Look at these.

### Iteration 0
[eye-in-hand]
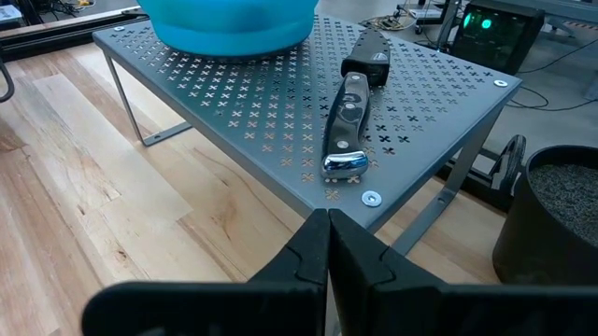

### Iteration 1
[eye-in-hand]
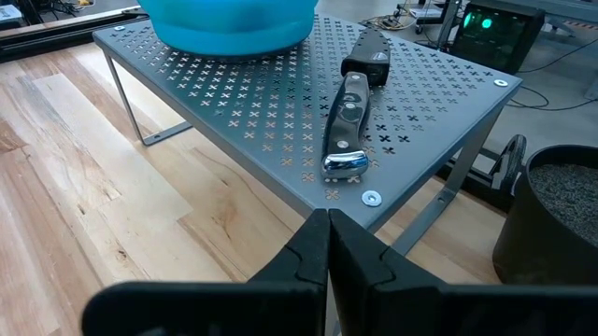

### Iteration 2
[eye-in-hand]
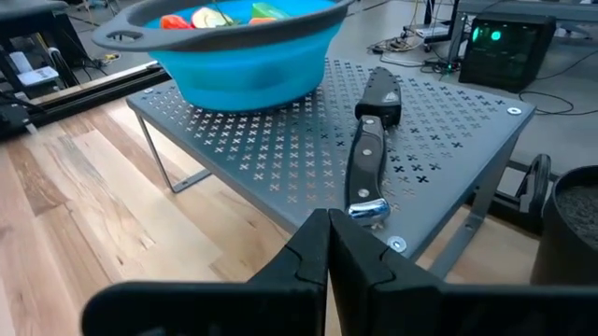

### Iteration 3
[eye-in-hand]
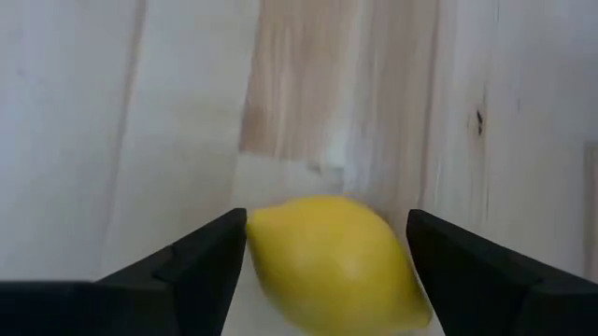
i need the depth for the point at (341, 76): Approximately 12.8 centimetres.
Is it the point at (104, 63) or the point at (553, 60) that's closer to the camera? The point at (104, 63).
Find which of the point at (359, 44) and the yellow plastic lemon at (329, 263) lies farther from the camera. The point at (359, 44).
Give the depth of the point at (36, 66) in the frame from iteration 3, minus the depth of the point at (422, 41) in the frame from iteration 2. -332.2 centimetres.
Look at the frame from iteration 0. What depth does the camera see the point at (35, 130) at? Approximately 39.9 centimetres.
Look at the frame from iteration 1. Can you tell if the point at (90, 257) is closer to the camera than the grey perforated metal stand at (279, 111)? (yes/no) No.
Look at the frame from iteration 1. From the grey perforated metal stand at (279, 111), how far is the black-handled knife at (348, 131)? Approximately 5.6 centimetres.
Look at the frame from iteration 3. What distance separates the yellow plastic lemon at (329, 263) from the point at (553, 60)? Approximately 14.5 centimetres.
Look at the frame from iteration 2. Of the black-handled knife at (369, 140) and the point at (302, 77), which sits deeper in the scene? The point at (302, 77).
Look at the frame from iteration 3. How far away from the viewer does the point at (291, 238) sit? Approximately 9.4 centimetres.
